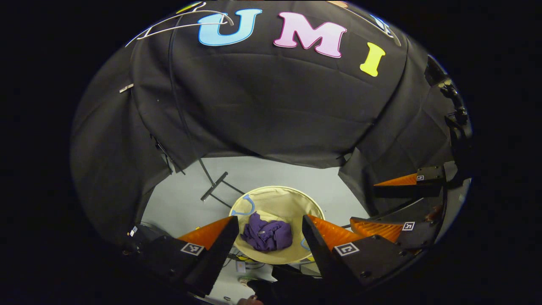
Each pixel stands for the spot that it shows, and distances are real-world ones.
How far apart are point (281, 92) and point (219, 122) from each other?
1.438ft

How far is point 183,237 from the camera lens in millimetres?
81

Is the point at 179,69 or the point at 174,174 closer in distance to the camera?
the point at 179,69

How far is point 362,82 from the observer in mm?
515

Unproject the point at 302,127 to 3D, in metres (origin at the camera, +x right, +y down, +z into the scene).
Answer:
(0.193, -0.192, 0.805)

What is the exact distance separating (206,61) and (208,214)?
44.60 inches

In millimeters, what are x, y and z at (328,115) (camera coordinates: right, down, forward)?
(341, -263, 718)

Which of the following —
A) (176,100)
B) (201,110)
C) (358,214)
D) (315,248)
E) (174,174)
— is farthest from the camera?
(174,174)

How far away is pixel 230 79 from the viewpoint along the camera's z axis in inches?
22.34

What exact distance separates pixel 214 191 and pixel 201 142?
44.8 centimetres

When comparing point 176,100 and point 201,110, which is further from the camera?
point 201,110

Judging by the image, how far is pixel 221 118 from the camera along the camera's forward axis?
0.780m

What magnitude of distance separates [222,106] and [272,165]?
0.643 meters

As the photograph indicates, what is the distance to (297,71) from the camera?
21.03 inches

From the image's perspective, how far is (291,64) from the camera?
0.504 m

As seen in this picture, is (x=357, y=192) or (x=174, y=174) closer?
(x=357, y=192)

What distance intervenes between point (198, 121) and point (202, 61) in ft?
1.521

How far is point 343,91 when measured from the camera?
0.592 meters

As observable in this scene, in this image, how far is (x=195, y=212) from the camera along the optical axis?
34.11 inches

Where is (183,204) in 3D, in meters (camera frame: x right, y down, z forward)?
(-0.740, 0.479, 0.894)

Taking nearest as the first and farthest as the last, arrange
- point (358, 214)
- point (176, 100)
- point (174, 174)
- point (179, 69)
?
1. point (176, 100)
2. point (179, 69)
3. point (358, 214)
4. point (174, 174)

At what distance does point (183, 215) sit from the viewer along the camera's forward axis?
0.836m

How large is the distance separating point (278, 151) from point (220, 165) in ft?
1.684
